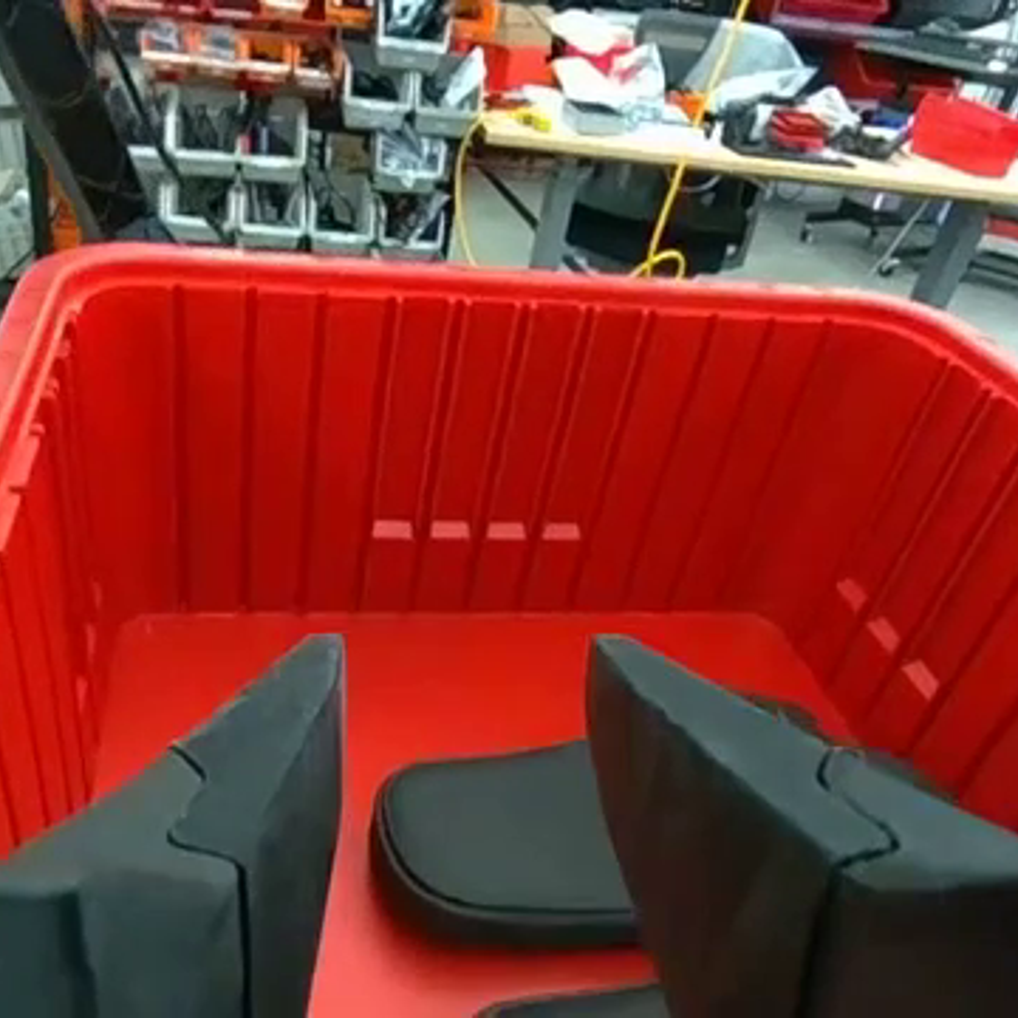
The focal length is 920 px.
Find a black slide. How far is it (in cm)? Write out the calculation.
Location: (499, 852)
Edges: (485, 759), (510, 944)
Span in the image = √((510 - 485)² + (944 - 759)²) = 187 px
Actual span ≈ 7.6 cm
Distance = focal length × actual span / span in the image = 920 × 7.6 / 187 = 37.4 cm
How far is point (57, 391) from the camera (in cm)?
31.7
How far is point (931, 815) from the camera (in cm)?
6.3
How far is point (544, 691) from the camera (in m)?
0.479
